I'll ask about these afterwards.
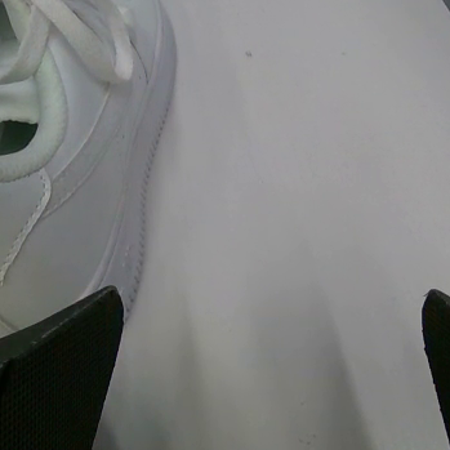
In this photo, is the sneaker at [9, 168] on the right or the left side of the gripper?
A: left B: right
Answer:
A
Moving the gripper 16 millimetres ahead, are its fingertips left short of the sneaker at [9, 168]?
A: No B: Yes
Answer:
B
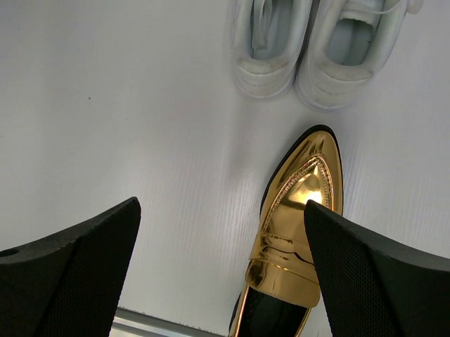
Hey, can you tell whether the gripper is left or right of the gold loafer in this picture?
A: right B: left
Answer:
B
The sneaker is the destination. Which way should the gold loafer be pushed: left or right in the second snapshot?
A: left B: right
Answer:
B
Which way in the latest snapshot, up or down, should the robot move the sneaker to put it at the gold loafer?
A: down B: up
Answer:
A
